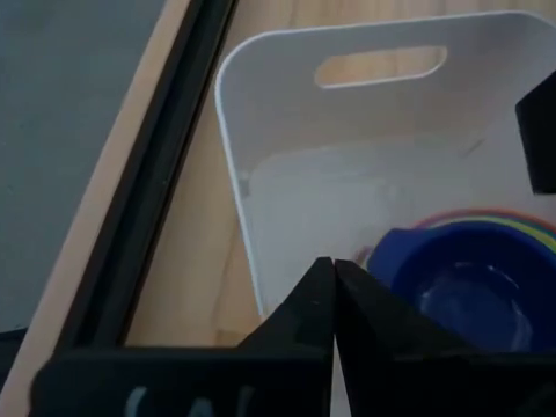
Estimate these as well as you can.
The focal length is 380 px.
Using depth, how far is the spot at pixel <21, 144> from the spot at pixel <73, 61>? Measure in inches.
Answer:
I'd say 12.8 in.
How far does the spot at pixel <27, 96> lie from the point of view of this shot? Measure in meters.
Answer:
It's about 1.257 m away.
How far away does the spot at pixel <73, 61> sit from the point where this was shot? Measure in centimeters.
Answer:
The camera is 130.2 cm from the spot at pixel <73, 61>.
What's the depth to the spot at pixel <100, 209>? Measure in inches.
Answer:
I'd estimate 8.1 in.
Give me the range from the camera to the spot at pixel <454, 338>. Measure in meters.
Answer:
The camera is 0.061 m from the spot at pixel <454, 338>.
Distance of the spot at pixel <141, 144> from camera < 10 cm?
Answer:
no
